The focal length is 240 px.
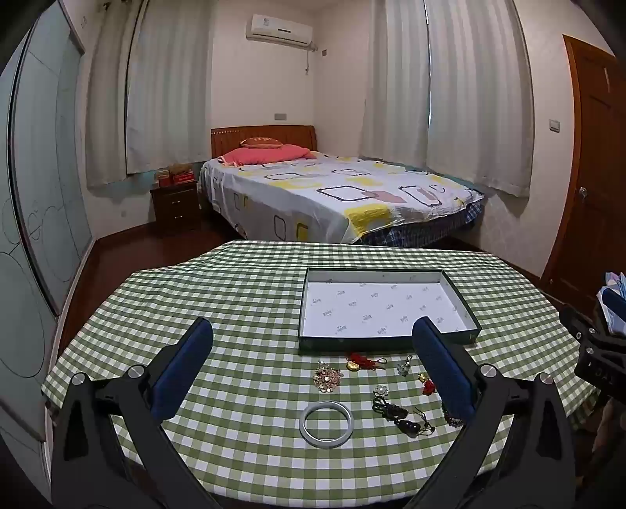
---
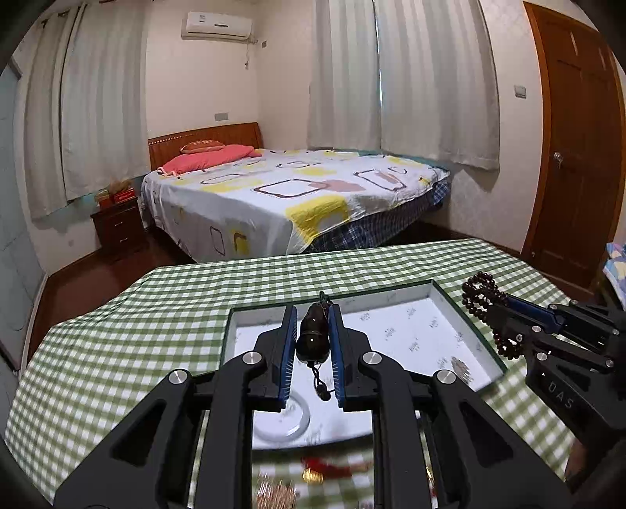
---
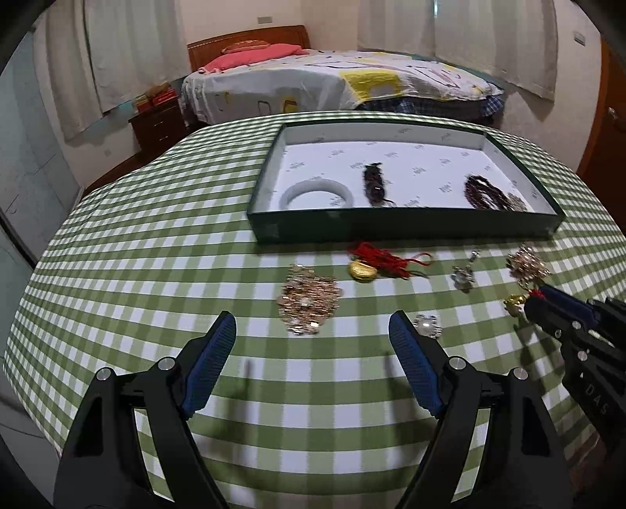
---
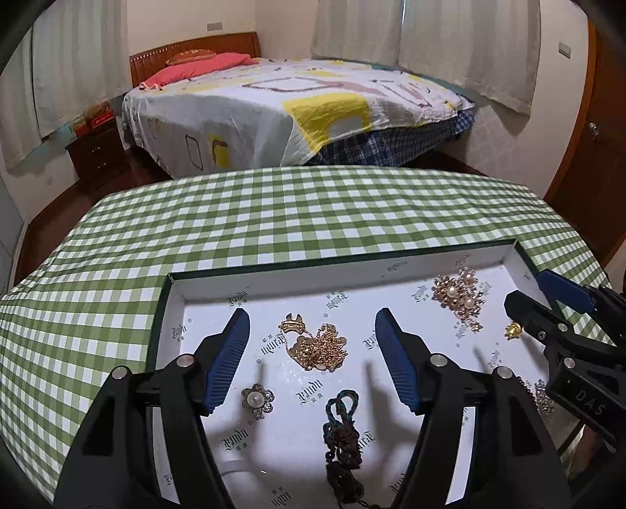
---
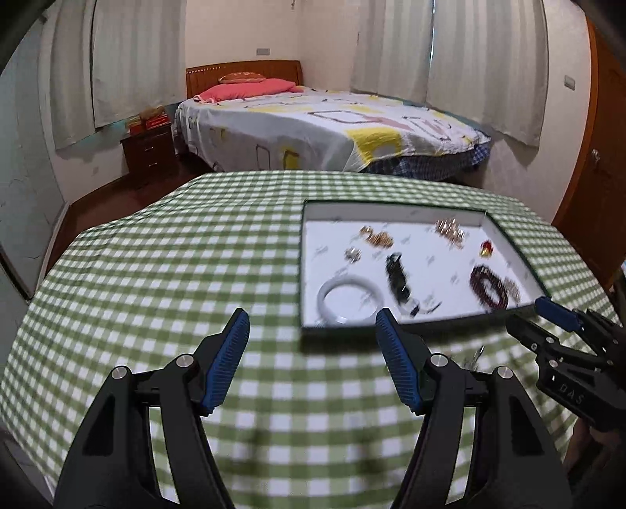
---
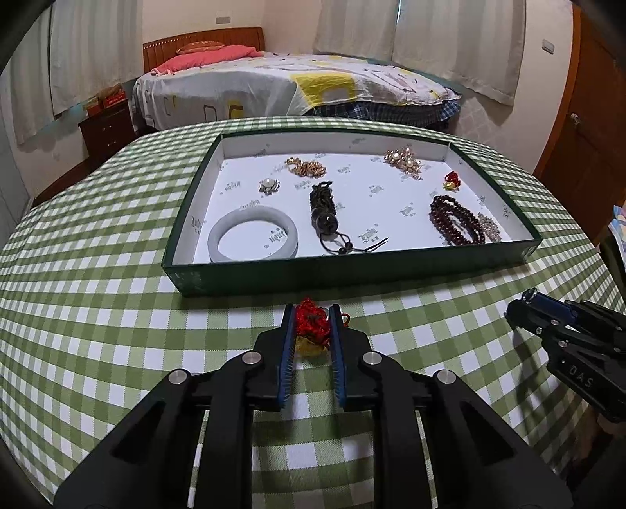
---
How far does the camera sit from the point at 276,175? 10.0 in.
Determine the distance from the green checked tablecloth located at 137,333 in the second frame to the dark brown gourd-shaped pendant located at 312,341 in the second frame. ~15.2 in
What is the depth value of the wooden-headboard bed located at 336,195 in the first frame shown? Looks like 38.5 in.
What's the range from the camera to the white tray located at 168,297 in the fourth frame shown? About 6.0 in from the camera.
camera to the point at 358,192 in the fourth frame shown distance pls The depth is 12.6 in.
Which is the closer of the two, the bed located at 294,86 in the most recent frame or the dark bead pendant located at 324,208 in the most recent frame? It looks like the dark bead pendant is nearer.
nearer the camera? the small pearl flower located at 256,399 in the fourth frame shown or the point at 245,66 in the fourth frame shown That would be the small pearl flower located at 256,399 in the fourth frame shown.
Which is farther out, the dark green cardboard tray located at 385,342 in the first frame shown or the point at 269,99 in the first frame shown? The point at 269,99 in the first frame shown, I'd say.
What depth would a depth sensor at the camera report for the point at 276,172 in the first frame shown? The point at 276,172 in the first frame shown sits about 61.5 in away.
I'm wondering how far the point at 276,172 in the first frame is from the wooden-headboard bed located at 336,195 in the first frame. ~29.4 in
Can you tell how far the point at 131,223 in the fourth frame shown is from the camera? The point at 131,223 in the fourth frame shown sits about 10.9 in away.
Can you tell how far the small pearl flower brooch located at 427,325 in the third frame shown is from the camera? About 5.5 in.
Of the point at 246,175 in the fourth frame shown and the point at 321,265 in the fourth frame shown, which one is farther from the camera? The point at 246,175 in the fourth frame shown, it's more distant.
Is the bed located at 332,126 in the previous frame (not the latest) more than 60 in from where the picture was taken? no
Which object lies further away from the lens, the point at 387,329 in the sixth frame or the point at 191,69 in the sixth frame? The point at 191,69 in the sixth frame lies farther out.
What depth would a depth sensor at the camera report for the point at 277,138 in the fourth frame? I'd say 14.4 in.
